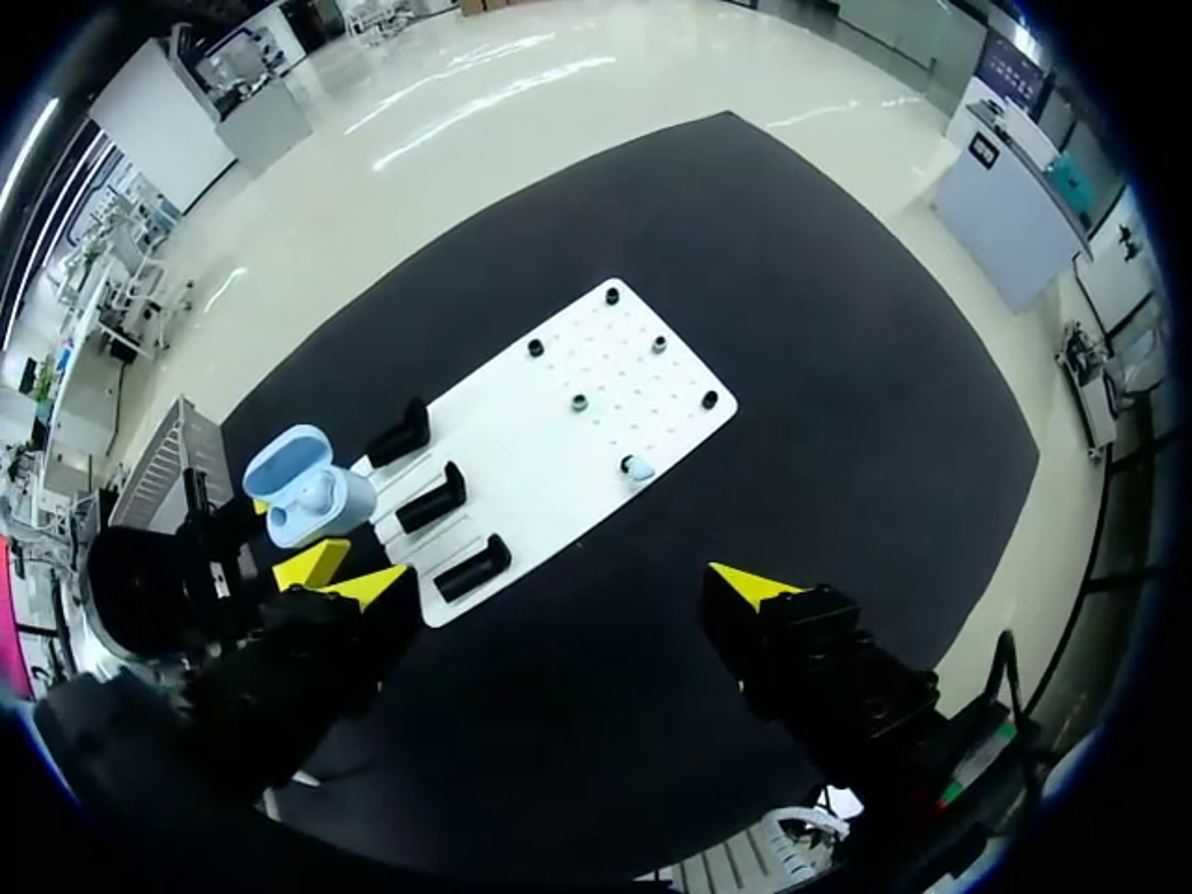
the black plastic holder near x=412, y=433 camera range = 0.28m
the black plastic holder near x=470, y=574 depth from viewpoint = 0.25m
